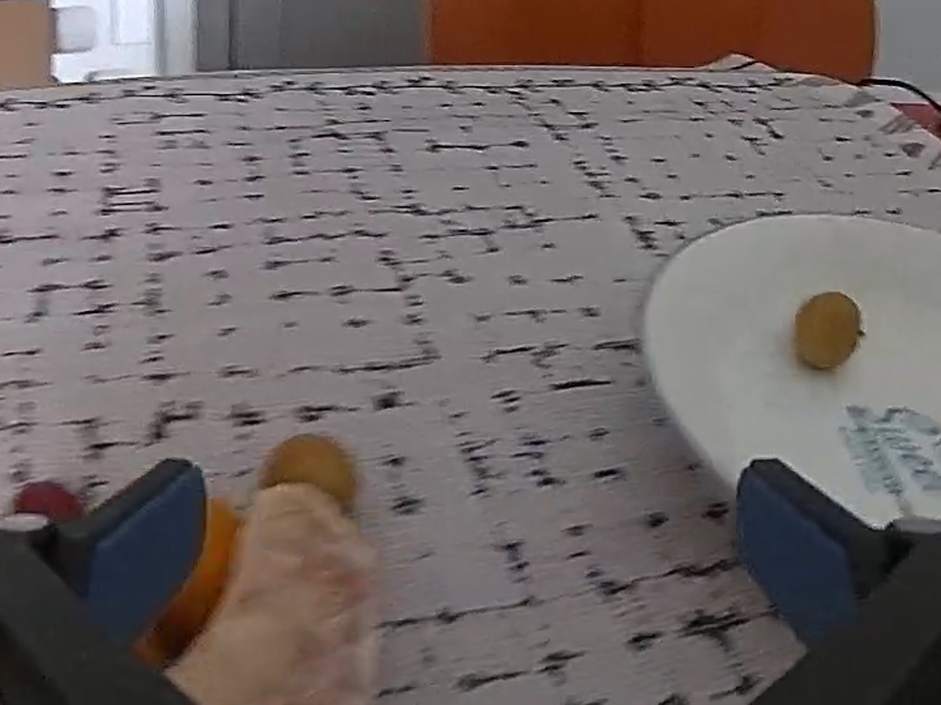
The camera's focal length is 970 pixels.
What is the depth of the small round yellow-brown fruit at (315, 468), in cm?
25.6
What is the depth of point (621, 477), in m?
0.281
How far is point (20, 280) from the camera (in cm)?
33.3
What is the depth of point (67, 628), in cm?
7.4
